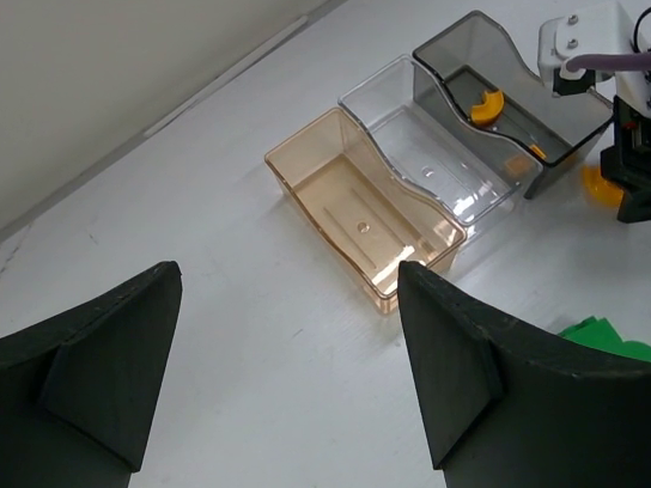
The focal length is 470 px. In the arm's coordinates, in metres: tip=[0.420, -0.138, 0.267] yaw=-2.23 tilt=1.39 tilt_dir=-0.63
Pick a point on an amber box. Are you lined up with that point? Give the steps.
Amber box: at (314, 183)
Spot straight below the gripper: (352, 393)
Gap right in the image ≈ -0.025 m
Gap up in the image ≈ 0.193 m
Image right, in the arm's axes = (cos(yaw), sin(yaw)) = (cos(-2.23), sin(-2.23)) = (-0.612, -0.790)
Image up, in the arm's axes = (-sin(yaw), cos(yaw)) = (0.790, -0.612)
Move = gap right × image right + gap up × image up = -0.025 × (-0.612, -0.790) + 0.193 × (0.790, -0.612) = (0.168, -0.098) m
Target = tip + move = (0.420, -0.138) + (0.168, -0.098) = (0.588, -0.236) m
Distance to move = √(0.168² + (-0.098)²) = 0.194 m
Lined up (within 0.02 m)? 0.194 ≥ 0.02, so no
